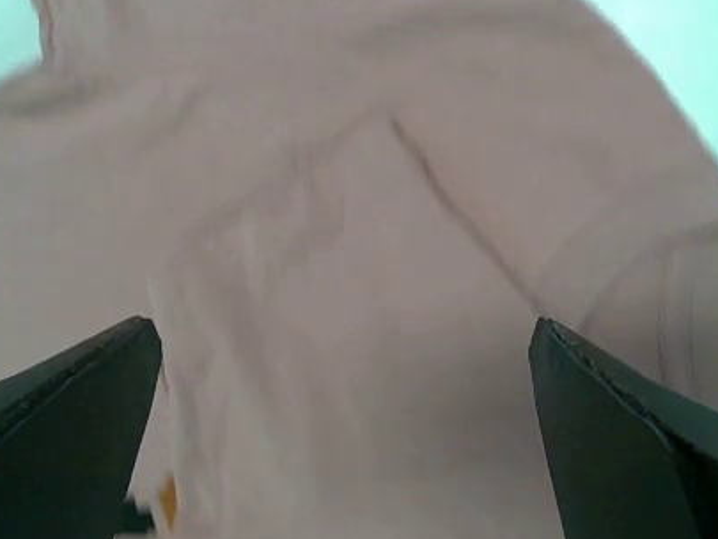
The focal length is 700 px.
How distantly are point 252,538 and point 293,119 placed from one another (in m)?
0.19

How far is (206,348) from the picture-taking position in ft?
1.05

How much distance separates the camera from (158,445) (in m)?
0.33

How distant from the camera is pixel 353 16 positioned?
0.927 ft

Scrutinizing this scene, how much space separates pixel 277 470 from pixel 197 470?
0.04 metres

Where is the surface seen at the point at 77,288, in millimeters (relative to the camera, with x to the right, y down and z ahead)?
(-138, 9, 341)

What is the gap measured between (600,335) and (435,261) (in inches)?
2.76

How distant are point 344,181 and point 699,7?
14.8 cm

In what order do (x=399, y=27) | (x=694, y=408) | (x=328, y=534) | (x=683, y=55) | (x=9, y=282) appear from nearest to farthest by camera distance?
(x=694, y=408) < (x=683, y=55) < (x=399, y=27) < (x=328, y=534) < (x=9, y=282)

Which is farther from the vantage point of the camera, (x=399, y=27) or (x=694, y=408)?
(x=399, y=27)

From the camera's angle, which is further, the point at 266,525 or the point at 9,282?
the point at 9,282

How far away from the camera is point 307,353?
0.30 meters

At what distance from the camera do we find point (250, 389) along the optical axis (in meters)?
0.32

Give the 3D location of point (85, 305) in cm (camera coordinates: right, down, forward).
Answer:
(-13.3, 1.8, 34.1)

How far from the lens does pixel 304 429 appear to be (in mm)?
309

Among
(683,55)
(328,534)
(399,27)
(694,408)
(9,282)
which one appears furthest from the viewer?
(9,282)

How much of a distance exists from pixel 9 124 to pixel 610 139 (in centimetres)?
28.2

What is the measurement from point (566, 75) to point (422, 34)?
0.192 feet

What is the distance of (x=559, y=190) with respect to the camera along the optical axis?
0.865 feet

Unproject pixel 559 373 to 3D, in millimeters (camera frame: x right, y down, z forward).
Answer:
(37, 19, 129)

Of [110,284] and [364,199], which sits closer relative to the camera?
[364,199]

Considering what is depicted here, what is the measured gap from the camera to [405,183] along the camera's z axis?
0.28 m

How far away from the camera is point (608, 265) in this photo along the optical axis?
0.854ft
